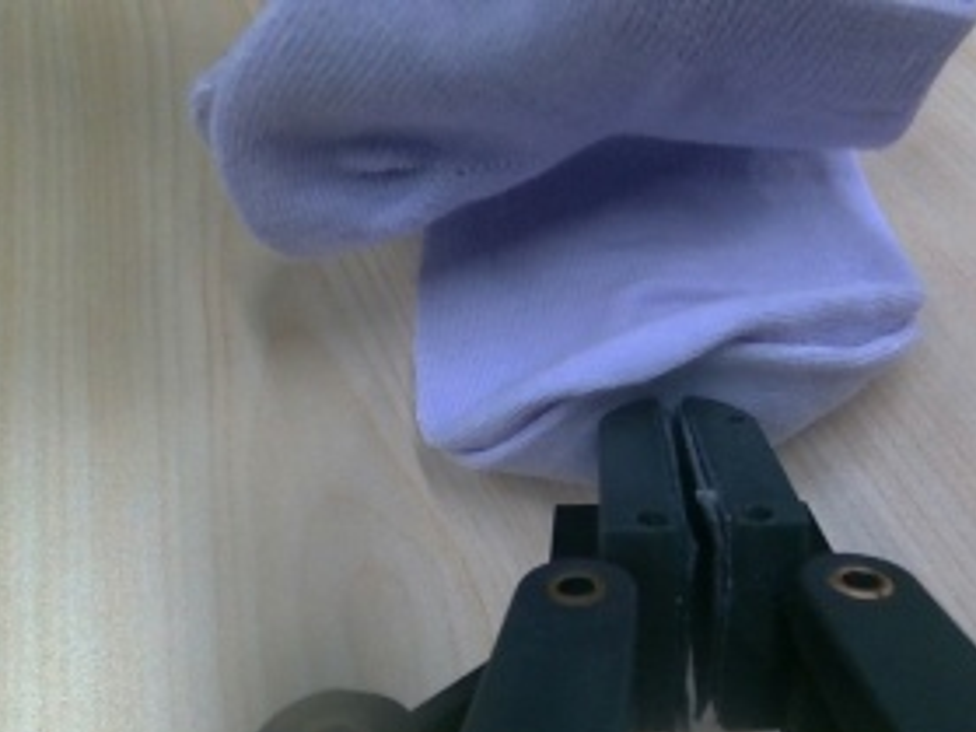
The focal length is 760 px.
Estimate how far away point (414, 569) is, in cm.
11.2
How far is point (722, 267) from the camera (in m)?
0.105
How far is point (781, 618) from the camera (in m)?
0.071
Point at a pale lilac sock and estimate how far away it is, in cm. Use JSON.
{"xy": [683, 271], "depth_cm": 10.5}
